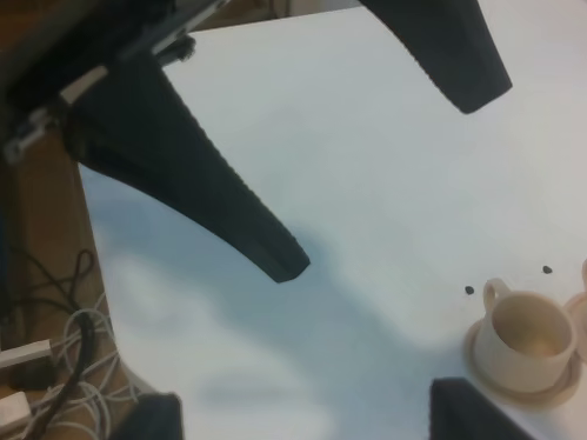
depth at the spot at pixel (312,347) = 49.1 centimetres
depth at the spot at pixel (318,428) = 44.6 centimetres
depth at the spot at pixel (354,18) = 81.9 centimetres
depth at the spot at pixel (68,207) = 156.1 centimetres
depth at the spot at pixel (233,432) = 44.2 centimetres
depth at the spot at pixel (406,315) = 51.4 centimetres
